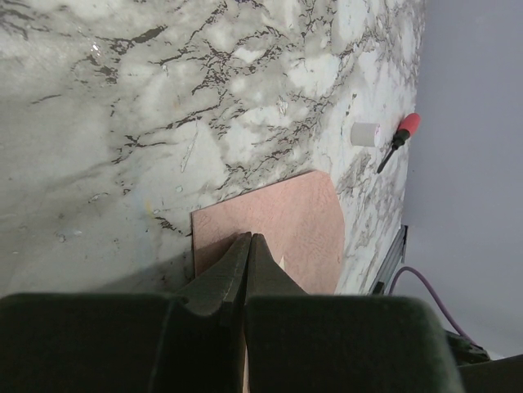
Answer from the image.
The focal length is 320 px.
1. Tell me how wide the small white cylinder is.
0.024 m
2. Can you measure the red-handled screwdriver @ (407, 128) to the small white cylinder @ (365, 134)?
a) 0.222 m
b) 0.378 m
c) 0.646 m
a)
